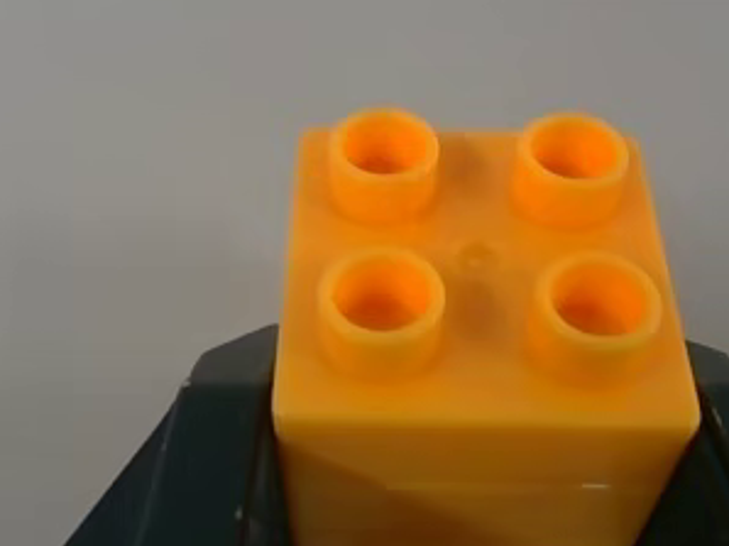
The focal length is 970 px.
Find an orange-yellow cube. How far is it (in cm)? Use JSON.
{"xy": [478, 346], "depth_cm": 7.3}
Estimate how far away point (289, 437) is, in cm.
7.2
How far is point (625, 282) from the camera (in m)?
0.073
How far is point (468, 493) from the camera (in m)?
0.076
